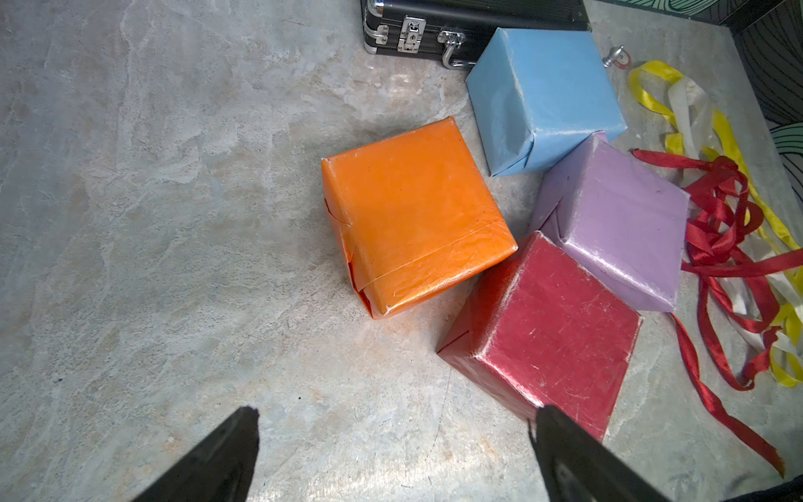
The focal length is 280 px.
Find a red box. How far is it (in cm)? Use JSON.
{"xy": [539, 340], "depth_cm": 23.8}
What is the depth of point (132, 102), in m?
0.29
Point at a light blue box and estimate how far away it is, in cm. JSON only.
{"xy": [542, 95], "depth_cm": 29.8}
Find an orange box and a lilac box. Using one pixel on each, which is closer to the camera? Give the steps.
Orange box: pixel (422, 232), depth ≈ 23.3 cm
Lilac box: pixel (609, 210), depth ≈ 28.2 cm
Comparison: 23.3 < 28.2
Answer: orange box
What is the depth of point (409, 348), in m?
0.29
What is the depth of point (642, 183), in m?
0.30
